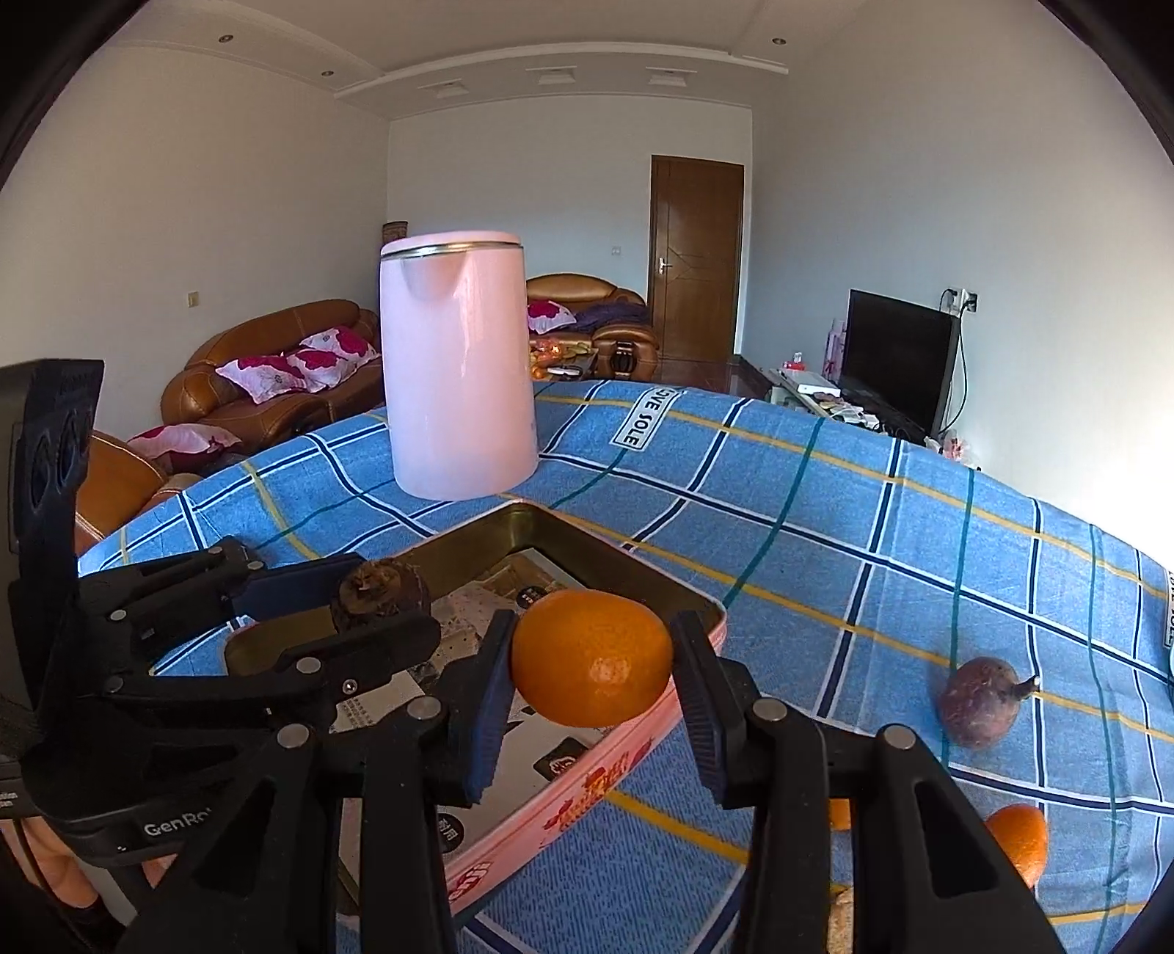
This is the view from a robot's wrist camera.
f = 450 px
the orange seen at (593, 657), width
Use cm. Just about 3.8 cm.
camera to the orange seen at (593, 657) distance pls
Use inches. Close to 3.7 in.
